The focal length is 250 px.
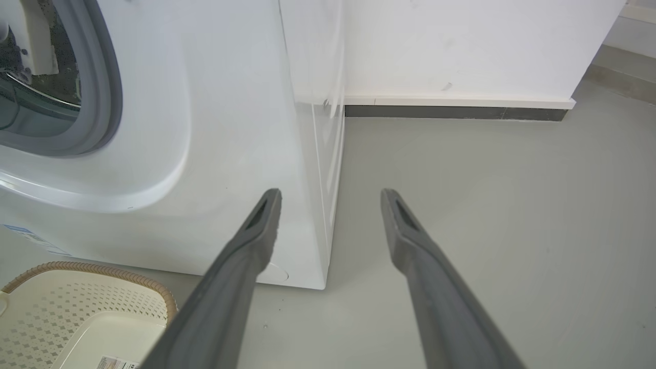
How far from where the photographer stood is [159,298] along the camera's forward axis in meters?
0.346

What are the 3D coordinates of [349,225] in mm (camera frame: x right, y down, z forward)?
(52, 98, 561)

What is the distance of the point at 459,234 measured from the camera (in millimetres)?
523

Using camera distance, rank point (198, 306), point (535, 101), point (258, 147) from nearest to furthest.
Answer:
point (198, 306), point (258, 147), point (535, 101)

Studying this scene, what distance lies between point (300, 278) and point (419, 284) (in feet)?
1.214

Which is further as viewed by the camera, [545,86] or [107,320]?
[545,86]

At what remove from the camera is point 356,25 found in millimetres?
667

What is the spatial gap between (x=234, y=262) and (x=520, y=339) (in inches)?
20.01

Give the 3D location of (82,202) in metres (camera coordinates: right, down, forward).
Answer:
(-0.331, 0.029, 0.330)

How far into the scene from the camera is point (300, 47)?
180mm

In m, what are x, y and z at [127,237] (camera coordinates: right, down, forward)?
(-0.304, 0.087, 0.378)

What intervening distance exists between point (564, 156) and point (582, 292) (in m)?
0.402

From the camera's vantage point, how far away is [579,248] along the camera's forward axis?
0.474m

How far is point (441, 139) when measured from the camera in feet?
2.440

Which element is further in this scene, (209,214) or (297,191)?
(209,214)

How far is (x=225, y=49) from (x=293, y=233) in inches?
8.30

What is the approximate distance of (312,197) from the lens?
263 millimetres

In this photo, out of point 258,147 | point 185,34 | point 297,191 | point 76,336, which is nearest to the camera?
point 185,34

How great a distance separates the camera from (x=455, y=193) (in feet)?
1.963

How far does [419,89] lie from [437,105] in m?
0.074

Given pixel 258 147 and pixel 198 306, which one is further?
pixel 258 147

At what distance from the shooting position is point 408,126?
31.49 inches

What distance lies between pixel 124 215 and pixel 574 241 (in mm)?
789
